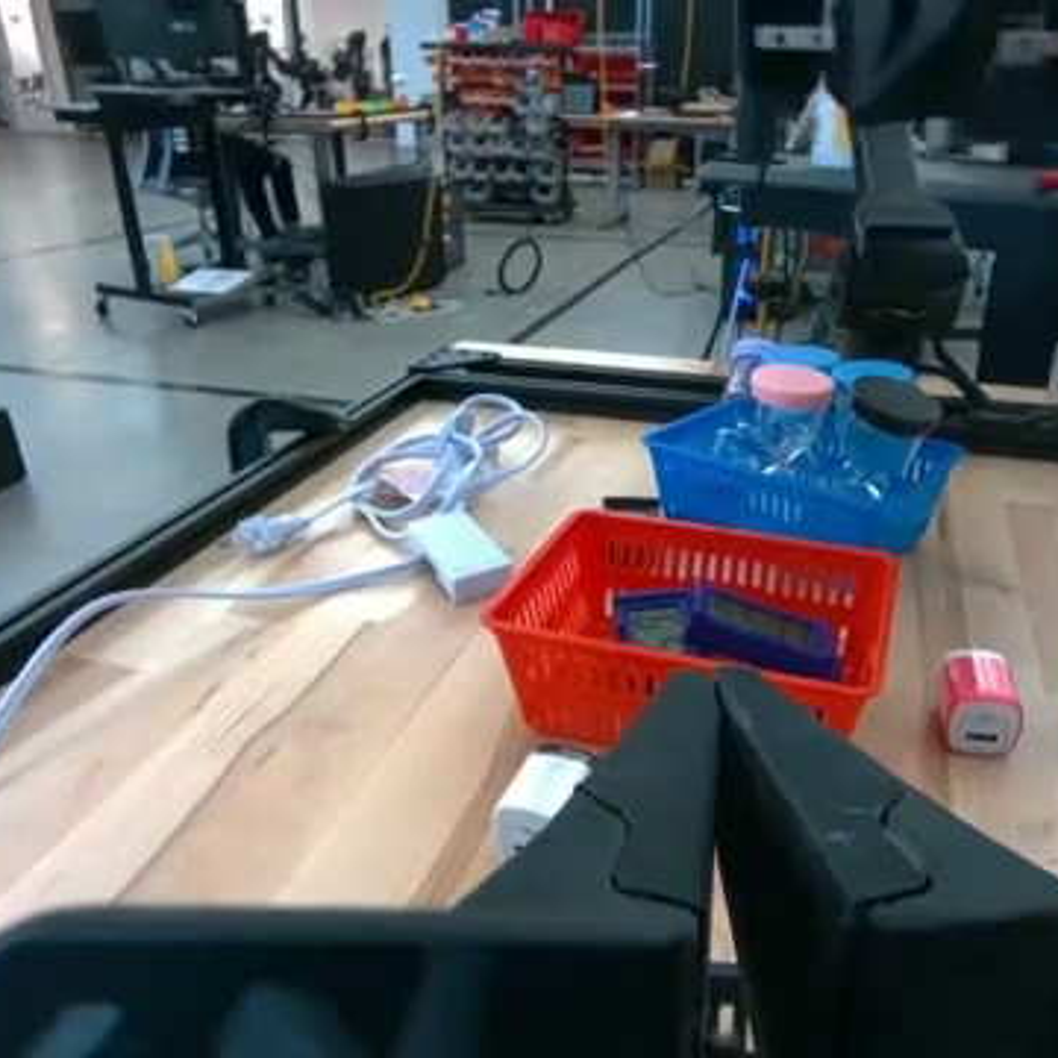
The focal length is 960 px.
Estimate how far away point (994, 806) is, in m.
0.362
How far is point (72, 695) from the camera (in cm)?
41.7
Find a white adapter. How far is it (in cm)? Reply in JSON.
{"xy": [556, 759], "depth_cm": 33.8}
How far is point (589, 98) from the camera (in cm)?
533.0
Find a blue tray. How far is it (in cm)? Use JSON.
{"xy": [715, 495], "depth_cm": 53.1}
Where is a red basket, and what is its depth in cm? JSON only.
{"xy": [583, 677], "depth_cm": 36.6}
